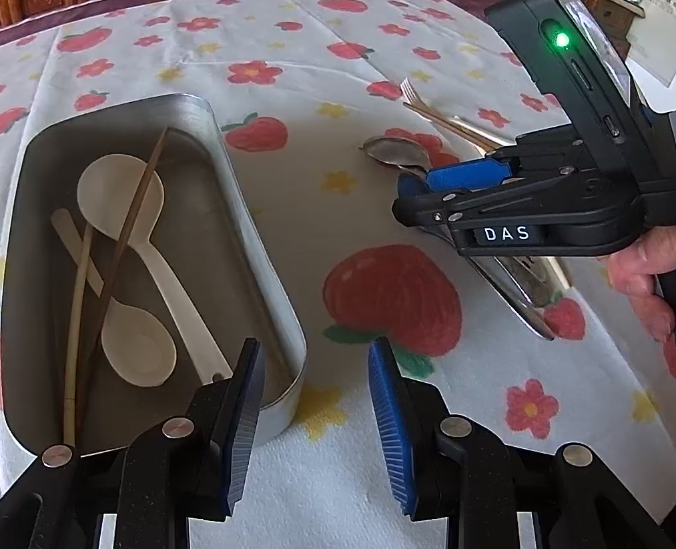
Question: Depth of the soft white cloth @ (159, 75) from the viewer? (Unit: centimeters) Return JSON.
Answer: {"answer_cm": 34.2}

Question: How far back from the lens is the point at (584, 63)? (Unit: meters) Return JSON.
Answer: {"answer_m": 0.110}

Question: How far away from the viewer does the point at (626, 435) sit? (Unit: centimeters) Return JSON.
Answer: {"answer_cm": 18.8}

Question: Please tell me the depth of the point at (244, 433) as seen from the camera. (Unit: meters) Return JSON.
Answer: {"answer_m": 0.089}

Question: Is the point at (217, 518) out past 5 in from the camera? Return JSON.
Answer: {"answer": false}

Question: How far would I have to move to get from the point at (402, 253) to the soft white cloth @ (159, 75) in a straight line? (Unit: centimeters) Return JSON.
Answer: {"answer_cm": 29.8}

